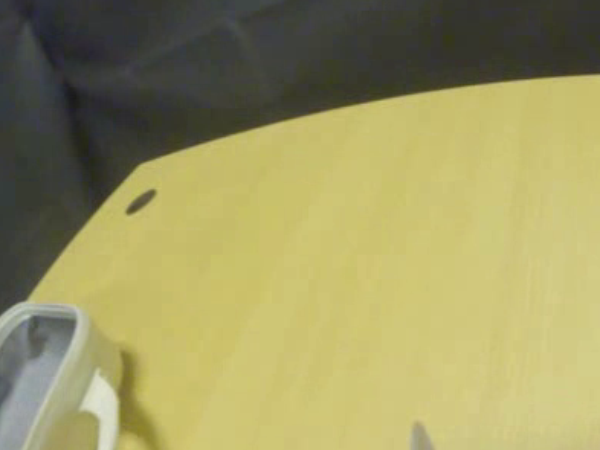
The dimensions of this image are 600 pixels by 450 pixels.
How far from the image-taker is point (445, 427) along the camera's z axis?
21.1 centimetres

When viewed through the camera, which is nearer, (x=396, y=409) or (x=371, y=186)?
(x=396, y=409)

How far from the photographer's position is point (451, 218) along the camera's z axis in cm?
33.9

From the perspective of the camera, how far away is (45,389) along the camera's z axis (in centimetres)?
42.7

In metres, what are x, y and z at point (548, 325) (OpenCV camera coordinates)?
(0.131, 0.058, 0.229)

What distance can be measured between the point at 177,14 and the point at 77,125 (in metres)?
0.414

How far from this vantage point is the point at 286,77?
2.614 ft

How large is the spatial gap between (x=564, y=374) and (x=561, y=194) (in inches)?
6.36

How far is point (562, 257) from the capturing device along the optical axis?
0.860ft

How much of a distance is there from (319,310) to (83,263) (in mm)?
439

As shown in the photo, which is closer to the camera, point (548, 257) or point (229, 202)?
point (548, 257)

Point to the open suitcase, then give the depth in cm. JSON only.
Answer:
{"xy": [86, 354], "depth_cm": 32.0}

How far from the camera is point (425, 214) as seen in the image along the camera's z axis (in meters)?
0.357

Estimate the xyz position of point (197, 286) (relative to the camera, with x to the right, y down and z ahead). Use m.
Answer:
(-0.092, 0.058, 0.430)

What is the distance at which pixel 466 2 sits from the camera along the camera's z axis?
1.937 ft

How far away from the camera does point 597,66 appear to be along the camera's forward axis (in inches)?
21.50

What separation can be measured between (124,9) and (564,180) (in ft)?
2.938

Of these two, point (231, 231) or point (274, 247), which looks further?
point (231, 231)
